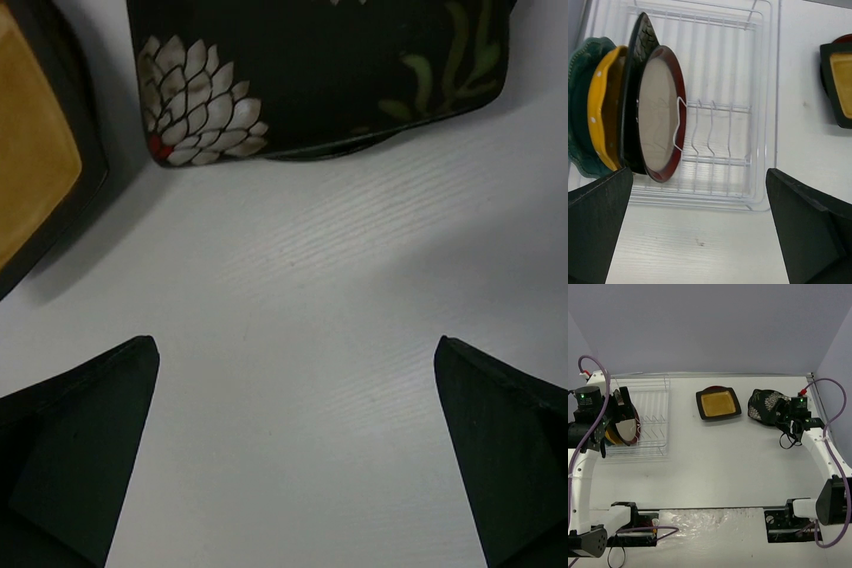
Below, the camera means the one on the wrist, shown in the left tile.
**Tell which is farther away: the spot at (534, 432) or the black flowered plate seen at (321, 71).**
black flowered plate seen at (321, 71)

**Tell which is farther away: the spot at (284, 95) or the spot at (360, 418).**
spot at (360, 418)

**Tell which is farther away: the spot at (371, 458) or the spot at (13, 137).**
spot at (13, 137)

